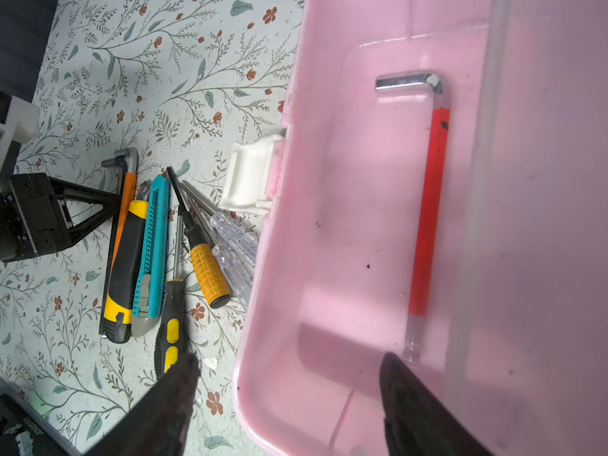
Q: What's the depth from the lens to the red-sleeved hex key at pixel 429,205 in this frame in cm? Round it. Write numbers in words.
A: Seventeen centimetres
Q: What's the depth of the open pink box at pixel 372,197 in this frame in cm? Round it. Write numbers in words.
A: Nineteen centimetres
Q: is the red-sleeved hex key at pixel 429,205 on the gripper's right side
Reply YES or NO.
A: YES
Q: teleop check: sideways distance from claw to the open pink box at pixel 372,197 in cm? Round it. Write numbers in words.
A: Right six centimetres
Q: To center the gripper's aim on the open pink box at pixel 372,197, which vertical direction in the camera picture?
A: Up
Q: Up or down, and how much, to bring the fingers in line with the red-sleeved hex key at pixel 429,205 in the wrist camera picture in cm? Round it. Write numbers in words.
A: Up two centimetres
